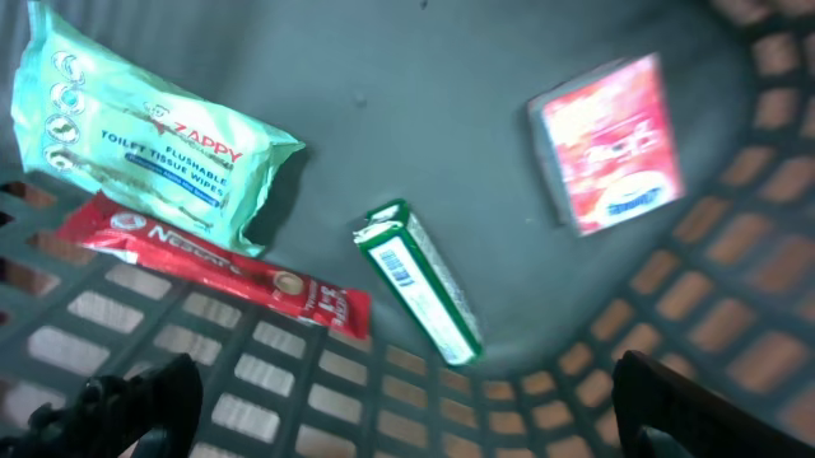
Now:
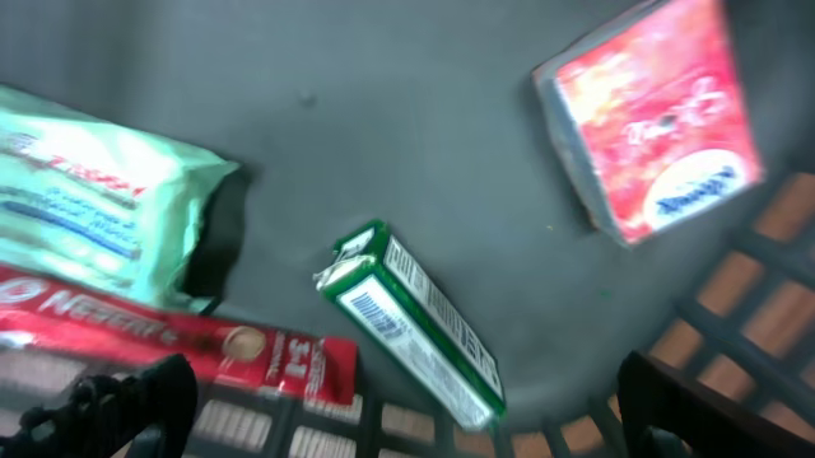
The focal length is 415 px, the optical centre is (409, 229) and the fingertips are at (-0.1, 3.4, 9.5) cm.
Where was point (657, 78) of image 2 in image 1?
[613, 118]
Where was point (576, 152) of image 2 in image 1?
[552, 164]
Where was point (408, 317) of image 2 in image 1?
[419, 272]
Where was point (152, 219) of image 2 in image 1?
[240, 178]
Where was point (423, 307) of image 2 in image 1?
[431, 265]
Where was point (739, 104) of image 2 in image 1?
[668, 142]
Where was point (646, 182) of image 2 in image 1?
[599, 190]
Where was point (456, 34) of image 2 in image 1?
[474, 69]
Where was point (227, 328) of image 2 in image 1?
[273, 271]
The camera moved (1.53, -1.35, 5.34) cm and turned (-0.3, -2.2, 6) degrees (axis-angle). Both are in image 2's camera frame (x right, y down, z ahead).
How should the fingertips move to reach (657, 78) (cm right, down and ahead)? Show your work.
Same point in image 1: (613, 118)
Lens distortion: small
With the camera's turn undone = (613, 118) rotated by (0.3, 2.2, -6) degrees = (620, 91)
Shift in x = 620 - 657 = -37 px
Pixels from centre = 620 - 409 = 211 px
Depth = (focal length · move right - pixels from centre · move ahead) / shift = (415 · 1.53 - 211 · 5.34) / (-37) = (634.95 - 1126.74) / (-37) = -491.79 / (-37) = 13.3 cm
Right of the camera ≈ 8.0 cm
Down from the camera ≈ -5.0 cm
Offset = (right, down, depth) - fingertips = (8.0, -5.0, 13.3) - (-0.1, 3.4, 9.5) = (8.1, -8.4, 3.8) cm
If I closed now, would that point be between the fingertips? no
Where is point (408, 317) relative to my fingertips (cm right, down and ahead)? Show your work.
Same point in image 1: (419, 272)
Lens distortion: small
With the camera's turn undone = (419, 272) rotated by (0.3, 2.2, -6) degrees = (439, 268)
Shift in y = 268 - 317 = -49 px
Pixels from centre = 268 - 229 = 39 px
Depth = (focal length · move down - pixels from centre · move ahead) / shift = (415 · (-1.35) - 39 · 5.34) / (-49) = (-560.25 - 208.26) / (-49) = -768.51 / (-49) = 15.7 cm
Right of the camera = (x - centre x) · depth / focal length = (408 - 409) · 15.7 / 415 = 0.0 cm
Down from the camera = (y - centre y) · depth / focal length = (317 - 229) · 15.7 / 415 = 3.3 cm
Offset = (right, down, depth) - fingertips = (0.0, 3.3, 15.7) - (-0.1, 3.4, 9.5) = (0.1, -0.1, 6.2) cm
If I closed now, would that point be between the fingertips? no
